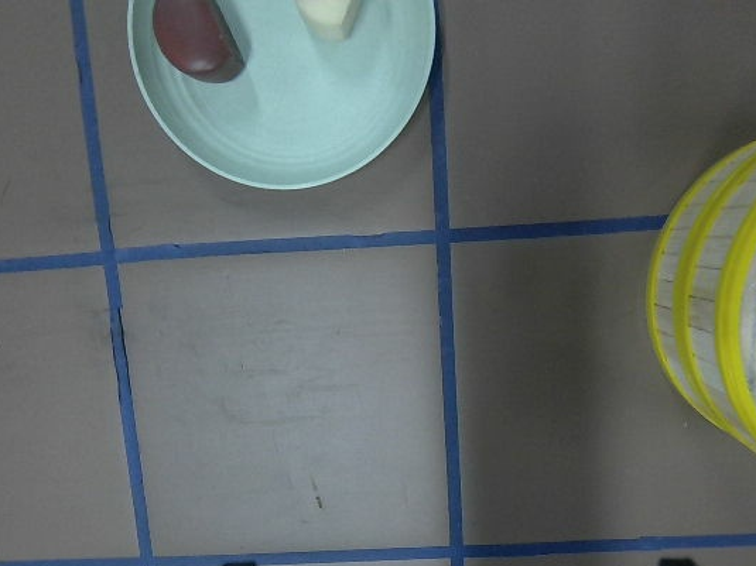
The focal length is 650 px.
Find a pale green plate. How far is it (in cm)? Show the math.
Position in the image: (315, 106)
Edge pixels: (143, 94), (421, 94)
Size in pixels = 421 − 143 = 278 px
Physical size ≈ 18.4 cm
Distance from the camera = focal length × physical size ÷ size in pixels = 650 × 18.4 ÷ 278 = 43.0 cm
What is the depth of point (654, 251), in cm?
45.1
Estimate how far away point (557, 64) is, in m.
0.44
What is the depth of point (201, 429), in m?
0.49
